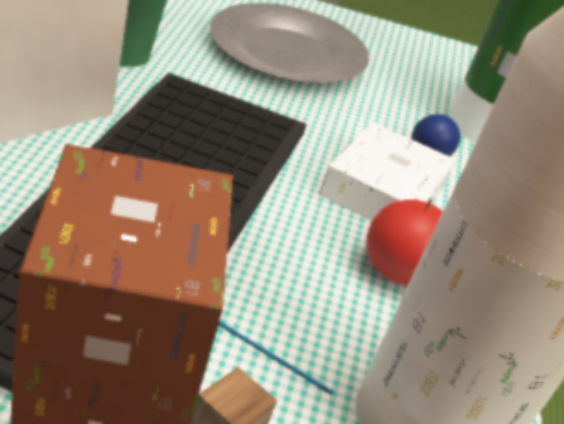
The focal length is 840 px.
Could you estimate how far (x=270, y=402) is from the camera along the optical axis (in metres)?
0.44

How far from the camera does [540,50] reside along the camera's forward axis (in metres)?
0.35

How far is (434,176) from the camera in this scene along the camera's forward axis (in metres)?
0.66

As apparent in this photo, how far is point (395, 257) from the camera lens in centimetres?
56.7

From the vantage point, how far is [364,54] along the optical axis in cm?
83.8

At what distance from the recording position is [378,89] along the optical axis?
0.82m
